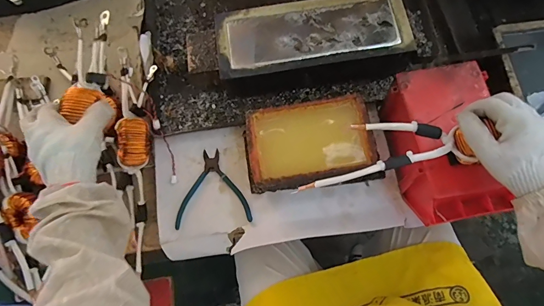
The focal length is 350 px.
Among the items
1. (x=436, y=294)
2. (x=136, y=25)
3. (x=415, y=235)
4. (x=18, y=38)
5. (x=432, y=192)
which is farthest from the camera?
(x=18, y=38)

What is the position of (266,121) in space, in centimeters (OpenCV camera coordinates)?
(-0.7, -5.3, 59.4)

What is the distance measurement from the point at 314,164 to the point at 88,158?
31.3 centimetres

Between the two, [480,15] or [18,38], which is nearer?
[480,15]

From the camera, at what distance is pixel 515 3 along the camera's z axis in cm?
74.8

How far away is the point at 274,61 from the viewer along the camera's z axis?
60.7 centimetres

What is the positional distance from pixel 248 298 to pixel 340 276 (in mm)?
169

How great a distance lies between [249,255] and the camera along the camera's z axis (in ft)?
2.127

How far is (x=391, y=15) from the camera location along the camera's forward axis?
24.19 inches

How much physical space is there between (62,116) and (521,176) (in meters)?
0.564

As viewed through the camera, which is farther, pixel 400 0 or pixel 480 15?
pixel 480 15

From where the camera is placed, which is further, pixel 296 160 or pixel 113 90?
pixel 113 90

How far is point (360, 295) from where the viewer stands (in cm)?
59.6

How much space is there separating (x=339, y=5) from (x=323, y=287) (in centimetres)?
50.3

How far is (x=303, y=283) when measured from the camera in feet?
1.984

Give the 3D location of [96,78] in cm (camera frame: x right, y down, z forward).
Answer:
(-25.4, -10.9, 53.8)

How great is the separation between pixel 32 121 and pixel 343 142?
43.1 centimetres

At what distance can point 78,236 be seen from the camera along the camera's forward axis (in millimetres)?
400

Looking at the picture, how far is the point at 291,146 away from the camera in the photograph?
1.894ft

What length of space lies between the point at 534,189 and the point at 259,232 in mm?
388

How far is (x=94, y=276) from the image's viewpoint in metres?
0.372

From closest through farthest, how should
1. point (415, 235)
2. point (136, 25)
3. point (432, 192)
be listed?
point (432, 192)
point (415, 235)
point (136, 25)

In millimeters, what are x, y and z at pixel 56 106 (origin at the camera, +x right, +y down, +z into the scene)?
(-280, -61, 488)
